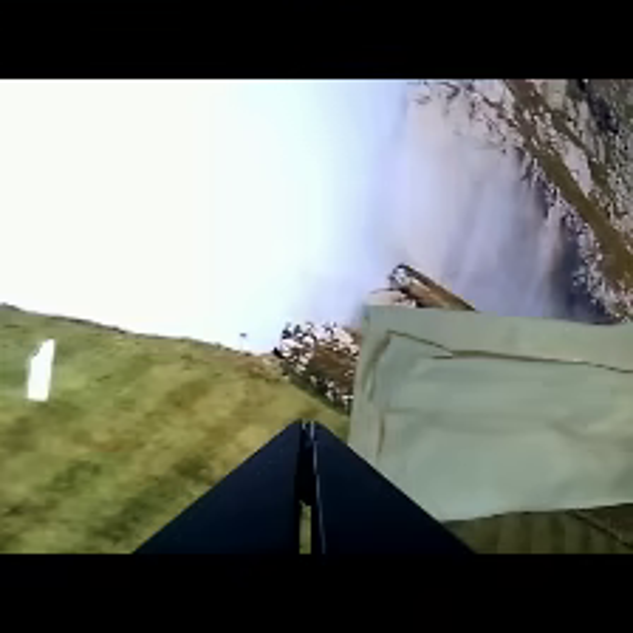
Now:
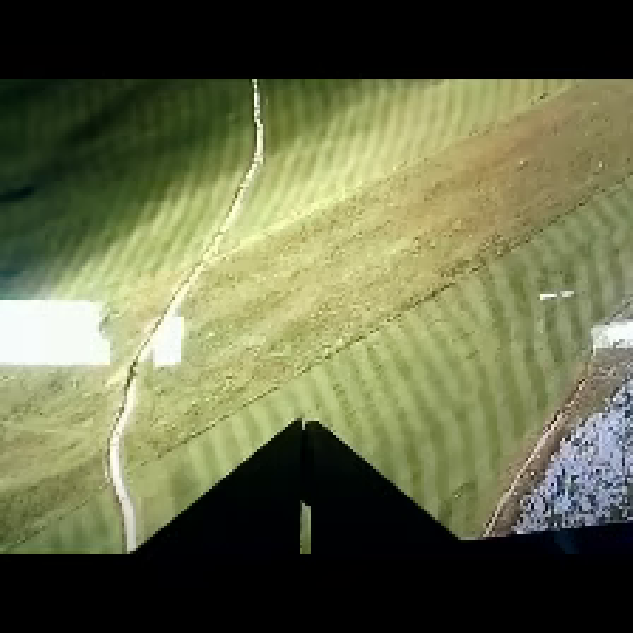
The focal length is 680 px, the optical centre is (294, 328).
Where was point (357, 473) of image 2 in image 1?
on the gripper
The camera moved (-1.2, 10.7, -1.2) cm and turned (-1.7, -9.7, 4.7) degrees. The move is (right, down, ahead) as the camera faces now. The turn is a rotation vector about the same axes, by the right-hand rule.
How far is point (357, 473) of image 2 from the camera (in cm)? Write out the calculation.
In image 1: it moves with the camera, so can't triangulate
Depth ≈ 13.5 cm
